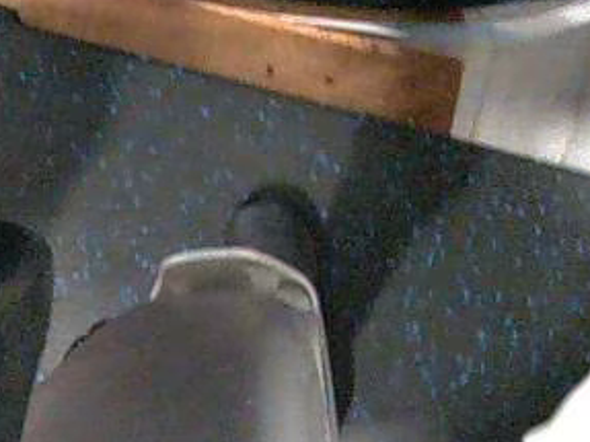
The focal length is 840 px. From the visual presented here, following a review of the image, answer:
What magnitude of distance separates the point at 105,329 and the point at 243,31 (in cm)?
46.3

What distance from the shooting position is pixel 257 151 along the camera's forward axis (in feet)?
1.955

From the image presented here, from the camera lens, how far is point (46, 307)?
9.4cm

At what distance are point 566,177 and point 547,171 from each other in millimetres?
13

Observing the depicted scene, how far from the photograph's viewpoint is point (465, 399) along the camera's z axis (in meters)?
0.618

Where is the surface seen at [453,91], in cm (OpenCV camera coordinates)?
(12.1, -10.1, 65.4)

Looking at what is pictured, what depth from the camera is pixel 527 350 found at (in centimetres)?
61.6

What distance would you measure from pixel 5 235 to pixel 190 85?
0.517 metres

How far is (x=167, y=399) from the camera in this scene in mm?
160

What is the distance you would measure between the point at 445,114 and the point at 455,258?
0.377 ft

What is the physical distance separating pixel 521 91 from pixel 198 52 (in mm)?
257

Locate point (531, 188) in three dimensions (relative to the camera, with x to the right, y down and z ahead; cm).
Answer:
(16.5, -2.4, 60.5)

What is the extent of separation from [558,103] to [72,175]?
38.4 cm

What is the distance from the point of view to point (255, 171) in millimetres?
598

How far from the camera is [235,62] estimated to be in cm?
63.9

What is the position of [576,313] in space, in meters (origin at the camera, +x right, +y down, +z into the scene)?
(0.198, 0.065, 0.614)

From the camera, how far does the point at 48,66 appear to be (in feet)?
1.925

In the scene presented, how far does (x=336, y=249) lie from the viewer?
1.996ft
